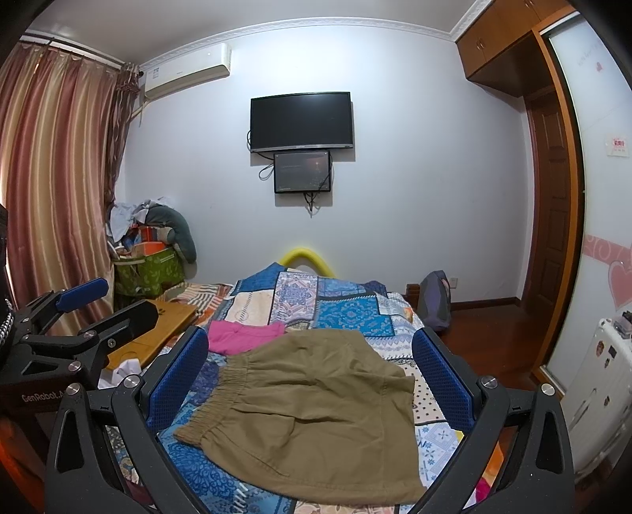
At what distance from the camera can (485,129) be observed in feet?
4.623

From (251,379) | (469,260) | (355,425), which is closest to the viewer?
(355,425)

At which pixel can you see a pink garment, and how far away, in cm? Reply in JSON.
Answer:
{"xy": [245, 336], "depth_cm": 73.6}

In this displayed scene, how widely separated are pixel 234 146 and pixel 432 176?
4.945 feet

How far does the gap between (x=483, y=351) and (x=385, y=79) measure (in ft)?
6.803

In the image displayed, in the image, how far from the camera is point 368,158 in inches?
62.50

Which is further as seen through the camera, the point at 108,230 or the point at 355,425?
the point at 108,230

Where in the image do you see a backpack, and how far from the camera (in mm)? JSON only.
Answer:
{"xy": [435, 301], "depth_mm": 1544}

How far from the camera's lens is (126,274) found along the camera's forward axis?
1449 millimetres

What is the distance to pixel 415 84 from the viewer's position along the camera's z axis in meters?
1.387

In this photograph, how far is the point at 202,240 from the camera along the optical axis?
1.837m

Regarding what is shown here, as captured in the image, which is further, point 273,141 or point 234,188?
point 234,188

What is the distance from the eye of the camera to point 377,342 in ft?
2.050

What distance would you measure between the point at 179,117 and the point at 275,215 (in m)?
1.248

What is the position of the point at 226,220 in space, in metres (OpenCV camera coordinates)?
(-0.632, -0.322, 1.784)

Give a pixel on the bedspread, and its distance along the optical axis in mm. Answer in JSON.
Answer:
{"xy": [344, 312], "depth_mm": 810}

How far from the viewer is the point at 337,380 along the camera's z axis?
0.425 metres

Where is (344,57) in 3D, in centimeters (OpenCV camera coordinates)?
(27.2, -157.5, 137.8)

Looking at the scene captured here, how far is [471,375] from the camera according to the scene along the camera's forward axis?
69 millimetres

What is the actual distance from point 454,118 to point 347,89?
2.865ft
